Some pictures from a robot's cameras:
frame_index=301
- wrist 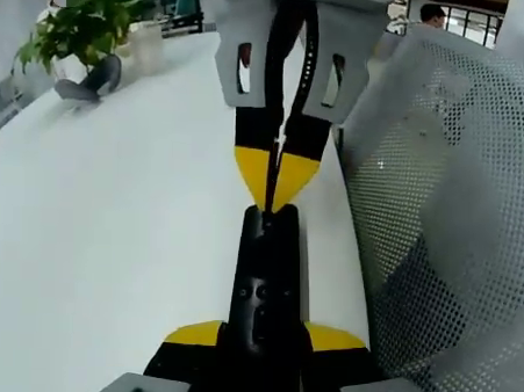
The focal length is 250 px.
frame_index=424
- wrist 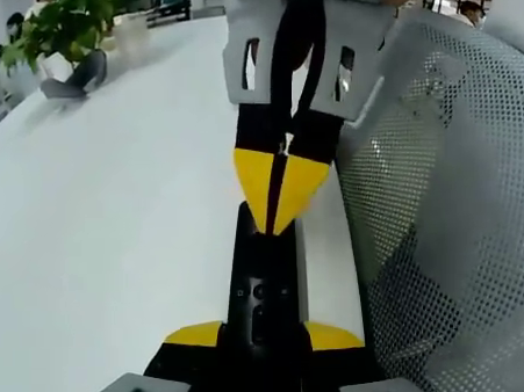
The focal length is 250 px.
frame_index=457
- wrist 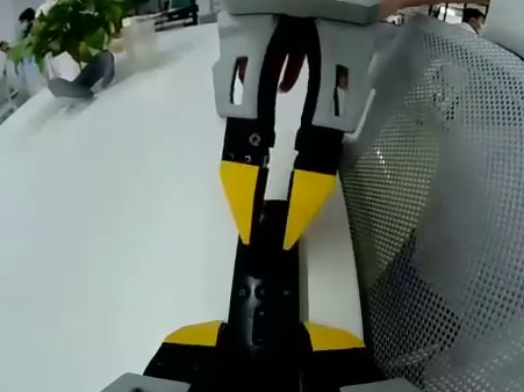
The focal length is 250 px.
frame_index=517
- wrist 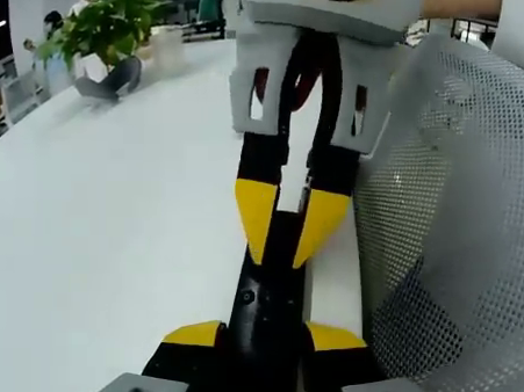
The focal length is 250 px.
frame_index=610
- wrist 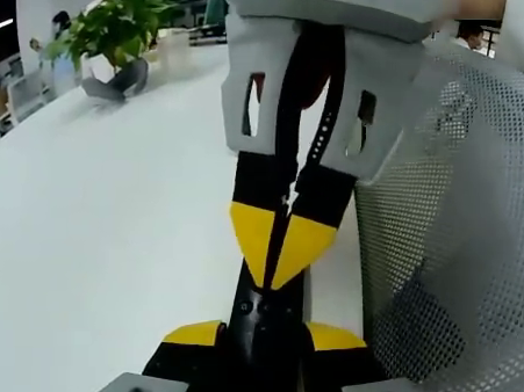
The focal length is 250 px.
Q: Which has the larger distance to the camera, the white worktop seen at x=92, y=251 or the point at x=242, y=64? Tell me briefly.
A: the white worktop seen at x=92, y=251
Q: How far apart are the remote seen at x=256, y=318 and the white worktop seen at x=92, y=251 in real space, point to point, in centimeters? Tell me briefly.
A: That's roughly 15.2 centimetres.
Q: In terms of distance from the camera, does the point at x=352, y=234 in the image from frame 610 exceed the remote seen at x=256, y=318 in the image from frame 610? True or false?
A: true
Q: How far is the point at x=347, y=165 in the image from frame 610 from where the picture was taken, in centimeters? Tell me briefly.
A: 8.8 centimetres from the camera.
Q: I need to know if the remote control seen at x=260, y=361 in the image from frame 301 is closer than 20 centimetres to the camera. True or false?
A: true
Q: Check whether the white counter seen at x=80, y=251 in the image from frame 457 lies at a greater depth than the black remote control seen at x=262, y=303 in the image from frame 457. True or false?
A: true
